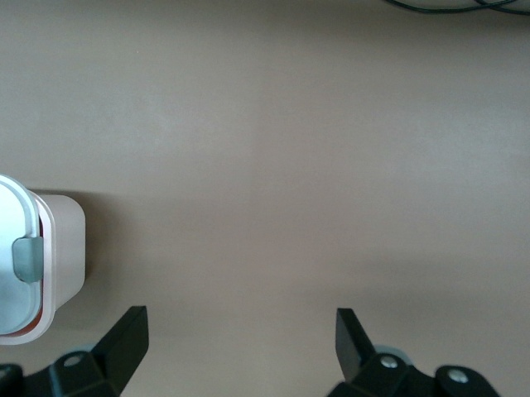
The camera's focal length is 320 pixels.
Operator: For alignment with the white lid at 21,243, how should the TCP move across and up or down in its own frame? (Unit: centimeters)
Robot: 31.7 to the left; 2.9 down
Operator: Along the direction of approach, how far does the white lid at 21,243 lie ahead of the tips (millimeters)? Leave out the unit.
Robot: 263
